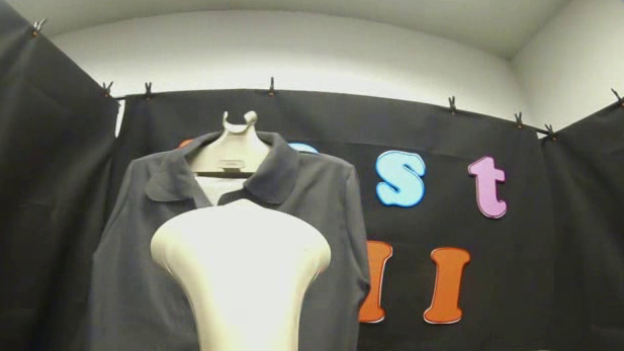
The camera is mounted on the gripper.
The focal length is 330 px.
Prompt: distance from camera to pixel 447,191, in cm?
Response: ~133.7 centimetres.

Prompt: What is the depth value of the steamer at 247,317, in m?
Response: ~0.110 metres.

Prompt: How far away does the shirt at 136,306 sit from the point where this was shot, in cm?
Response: ~42.2 centimetres.

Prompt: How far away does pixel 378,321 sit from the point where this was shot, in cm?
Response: ~112.1 centimetres.

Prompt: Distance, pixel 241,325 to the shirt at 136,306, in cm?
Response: ~43.2 centimetres.

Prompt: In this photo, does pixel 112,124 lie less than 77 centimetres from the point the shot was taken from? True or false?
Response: False.

